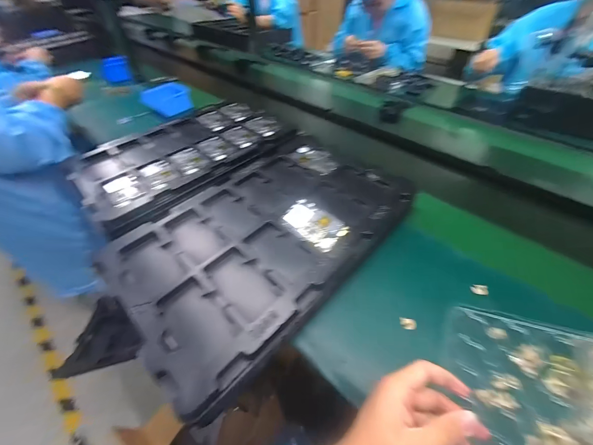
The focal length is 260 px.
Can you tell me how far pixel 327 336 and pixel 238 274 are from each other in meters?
0.17

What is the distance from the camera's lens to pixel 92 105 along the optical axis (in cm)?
99.8

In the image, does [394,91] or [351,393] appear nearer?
[351,393]

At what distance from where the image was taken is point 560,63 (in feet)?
2.71

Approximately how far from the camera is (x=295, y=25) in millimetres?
1826

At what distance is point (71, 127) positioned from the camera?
0.76 metres

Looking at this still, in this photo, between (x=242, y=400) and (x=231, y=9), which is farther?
(x=231, y=9)

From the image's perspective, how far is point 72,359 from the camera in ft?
2.33

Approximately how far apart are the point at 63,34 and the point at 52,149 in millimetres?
1368

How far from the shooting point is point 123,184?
0.61 m

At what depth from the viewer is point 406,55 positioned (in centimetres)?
130.7

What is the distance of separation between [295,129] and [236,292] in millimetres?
524

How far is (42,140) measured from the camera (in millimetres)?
682

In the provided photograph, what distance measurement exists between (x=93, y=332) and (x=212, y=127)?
70.2 cm

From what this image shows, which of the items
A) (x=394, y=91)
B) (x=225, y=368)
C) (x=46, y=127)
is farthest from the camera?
(x=394, y=91)

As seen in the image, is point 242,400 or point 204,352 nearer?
point 204,352

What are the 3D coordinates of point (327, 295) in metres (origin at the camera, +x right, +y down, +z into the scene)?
(0.050, 0.119, 0.423)

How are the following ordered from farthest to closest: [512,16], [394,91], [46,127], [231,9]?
[512,16] > [231,9] > [394,91] > [46,127]

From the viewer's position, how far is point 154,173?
25.58 inches

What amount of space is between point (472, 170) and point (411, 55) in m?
0.91

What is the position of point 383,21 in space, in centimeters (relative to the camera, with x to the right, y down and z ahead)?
(43.7, -100.9, 129.5)

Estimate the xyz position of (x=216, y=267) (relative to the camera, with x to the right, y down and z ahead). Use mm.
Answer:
(-136, 76, 440)

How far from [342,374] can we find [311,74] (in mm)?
1457
